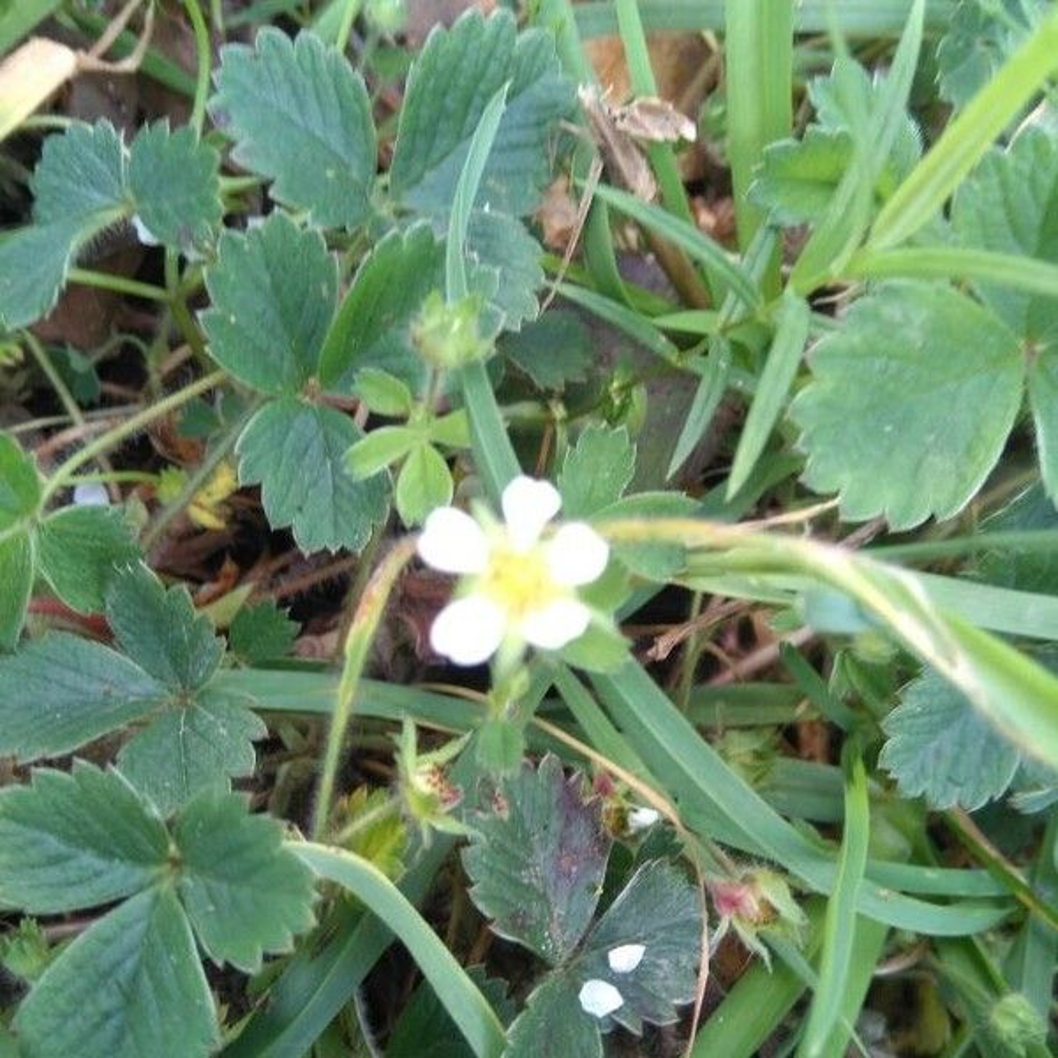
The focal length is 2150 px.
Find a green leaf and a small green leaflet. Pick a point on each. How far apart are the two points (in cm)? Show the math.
Green leaf: pixel (908, 404), depth ≈ 17.7 cm
Small green leaflet: pixel (300, 124), depth ≈ 18.9 cm
Difference across the image ≈ 5.7 cm
Depth difference = 18.9 − 17.7 = 1.2 cm
Total distance = √(difference across the image² + depth difference²) = √(5.7² + 1.2²) = 5.8 cm
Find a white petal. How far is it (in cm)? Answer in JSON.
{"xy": [468, 630], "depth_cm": 15.0}
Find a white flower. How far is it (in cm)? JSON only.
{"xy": [512, 573], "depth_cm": 15.2}
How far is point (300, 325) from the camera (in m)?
0.182
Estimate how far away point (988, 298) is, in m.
0.179
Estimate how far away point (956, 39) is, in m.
0.198
